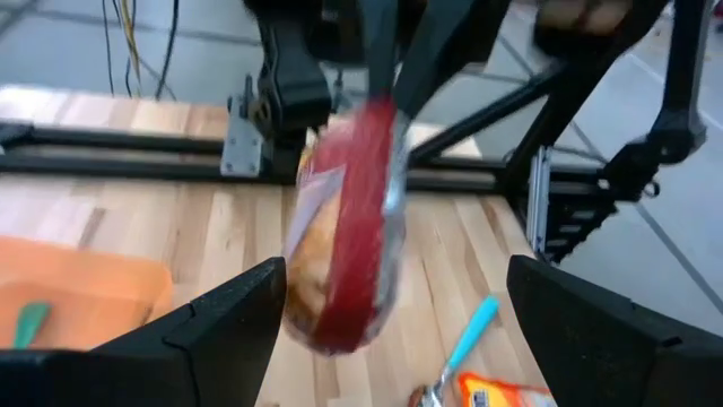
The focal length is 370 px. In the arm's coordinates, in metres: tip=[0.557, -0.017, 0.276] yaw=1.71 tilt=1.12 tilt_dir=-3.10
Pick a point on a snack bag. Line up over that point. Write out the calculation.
Snack bag: at (345, 239)
Going straight down, the gripper lands at: (398, 270)
Offset right in the picture ≈ -0.018 m
Offset up in the picture ≈ 0.002 m
Picture right, in the arm's axes = (cos(yaw), sin(yaw)) = (cos(1.71), sin(1.71)) = (-0.139, 0.990)
Picture up, in the arm's axes = (-sin(yaw), cos(yaw)) = (-0.990, -0.139)
Move = offset right * picture right + offset up * picture up = -0.018 * (-0.139, 0.990) + 0.002 * (-0.990, -0.139) = (0.001, -0.018) m
Target = tip + move = (0.557, -0.017) + (0.001, -0.018) = (0.558, -0.035) m
Distance to move = sqrt(0.001^2 + (-0.018)^2) = 0.018 m
Lined up before the move (within 0.02 m)? 0.018 < 0.02, so yes
